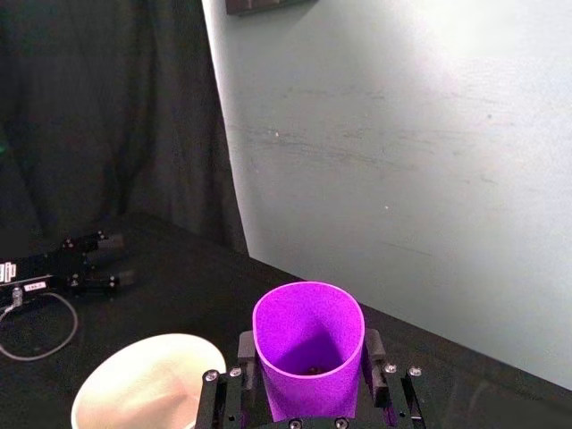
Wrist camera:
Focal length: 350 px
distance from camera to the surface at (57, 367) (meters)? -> 0.452 meters
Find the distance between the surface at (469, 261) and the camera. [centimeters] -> 70.5 centimeters
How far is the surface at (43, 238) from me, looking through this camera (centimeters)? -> 82.5 centimeters
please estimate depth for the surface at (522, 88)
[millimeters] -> 560 millimeters
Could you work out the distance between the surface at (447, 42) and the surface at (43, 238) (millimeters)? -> 950 millimeters
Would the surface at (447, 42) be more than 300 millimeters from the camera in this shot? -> yes
